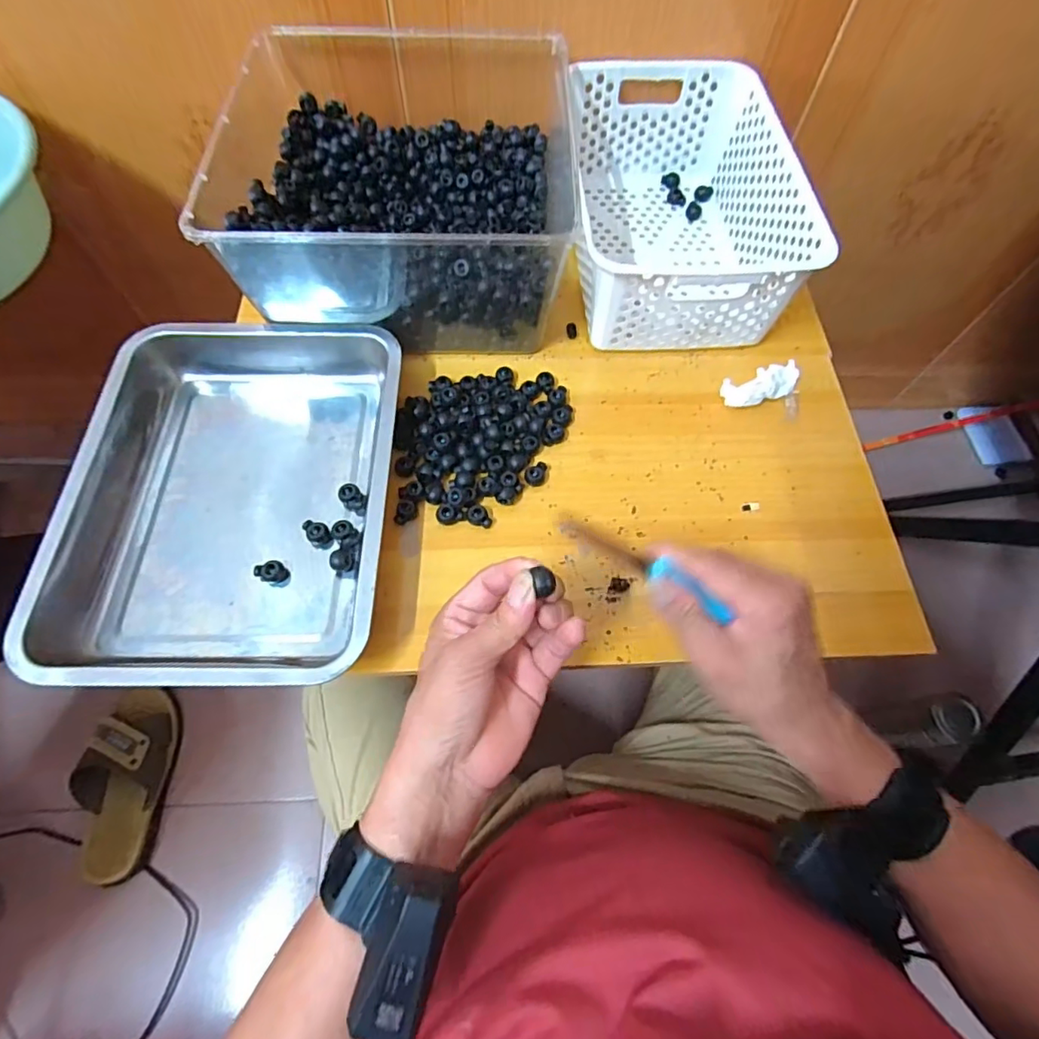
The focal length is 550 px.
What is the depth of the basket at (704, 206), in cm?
55.6
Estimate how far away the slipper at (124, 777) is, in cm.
77.5
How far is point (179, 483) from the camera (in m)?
0.421
